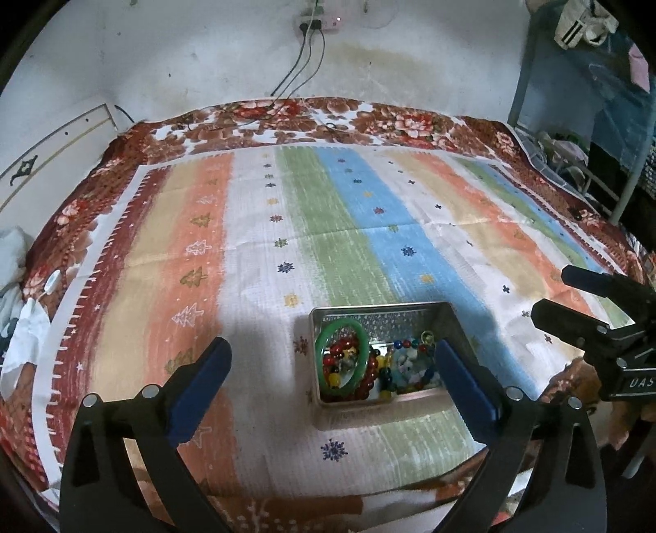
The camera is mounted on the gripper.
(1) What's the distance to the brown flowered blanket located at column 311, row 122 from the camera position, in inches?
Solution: The brown flowered blanket located at column 311, row 122 sits about 32.7 inches away.
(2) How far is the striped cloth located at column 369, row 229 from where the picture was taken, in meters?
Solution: I'd say 0.420 meters.
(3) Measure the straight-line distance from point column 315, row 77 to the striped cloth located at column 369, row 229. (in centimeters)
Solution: Approximately 89.1 centimeters.
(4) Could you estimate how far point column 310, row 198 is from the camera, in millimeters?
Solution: 476 millimeters, roughly.
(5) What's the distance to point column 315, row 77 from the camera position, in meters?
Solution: 0.854 meters or so.
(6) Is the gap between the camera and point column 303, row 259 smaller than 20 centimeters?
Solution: No
